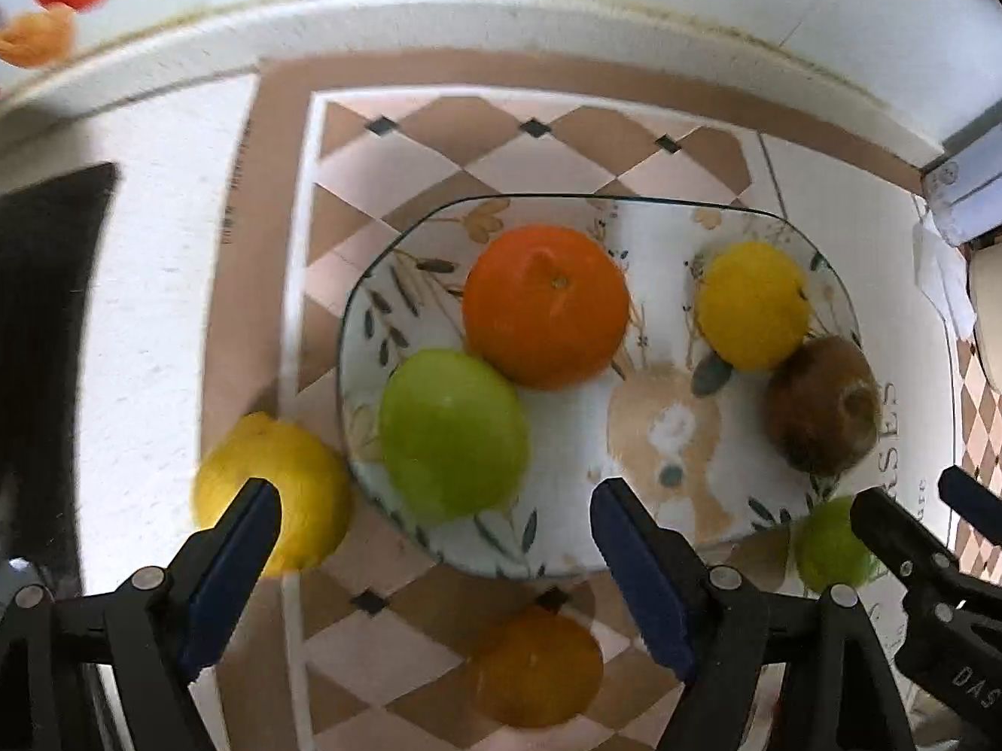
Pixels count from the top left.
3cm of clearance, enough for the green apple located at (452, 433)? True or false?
False.

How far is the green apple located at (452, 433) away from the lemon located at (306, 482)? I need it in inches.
2.0in.

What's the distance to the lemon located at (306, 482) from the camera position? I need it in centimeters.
14.7cm.

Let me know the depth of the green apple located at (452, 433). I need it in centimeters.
14.5cm.

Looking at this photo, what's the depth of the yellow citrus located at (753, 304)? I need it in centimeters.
15.5cm.

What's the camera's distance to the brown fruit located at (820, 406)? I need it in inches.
5.6in.

